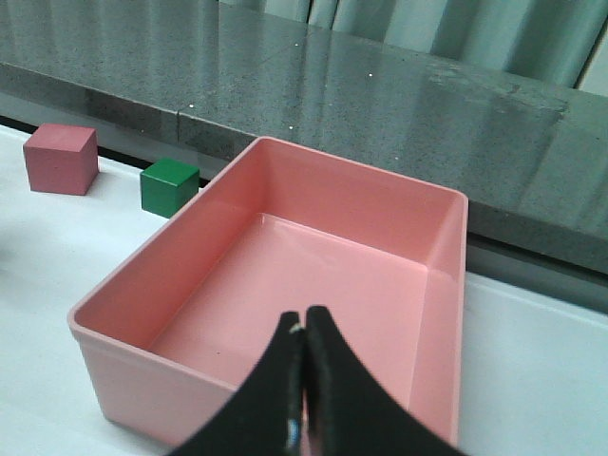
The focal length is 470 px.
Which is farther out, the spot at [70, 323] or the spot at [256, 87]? the spot at [256, 87]
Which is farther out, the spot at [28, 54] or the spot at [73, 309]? the spot at [28, 54]
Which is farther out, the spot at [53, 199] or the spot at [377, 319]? the spot at [53, 199]
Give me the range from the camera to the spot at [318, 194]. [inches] around 21.3 inches
